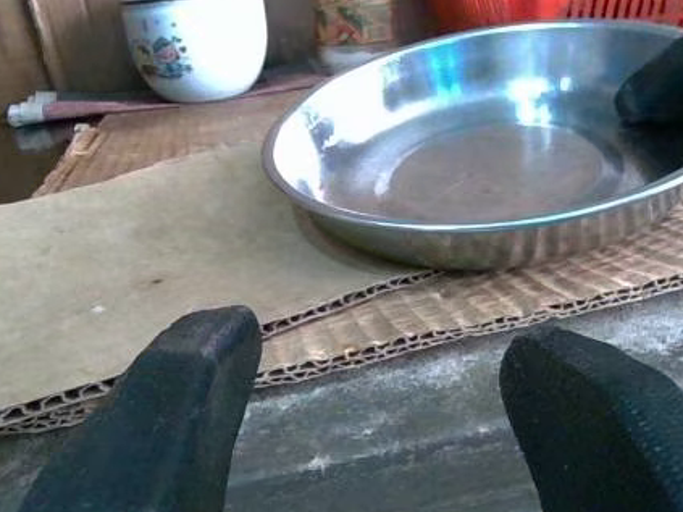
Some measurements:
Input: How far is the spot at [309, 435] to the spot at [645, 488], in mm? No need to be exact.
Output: 102
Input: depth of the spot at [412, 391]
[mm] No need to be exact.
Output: 165
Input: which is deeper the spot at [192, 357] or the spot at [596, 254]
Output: spot at [596, 254]
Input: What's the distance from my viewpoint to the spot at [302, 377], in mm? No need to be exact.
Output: 171
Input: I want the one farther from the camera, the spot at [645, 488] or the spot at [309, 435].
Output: spot at [309, 435]
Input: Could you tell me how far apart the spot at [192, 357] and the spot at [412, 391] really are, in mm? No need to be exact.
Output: 95
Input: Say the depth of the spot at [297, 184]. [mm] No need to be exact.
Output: 245
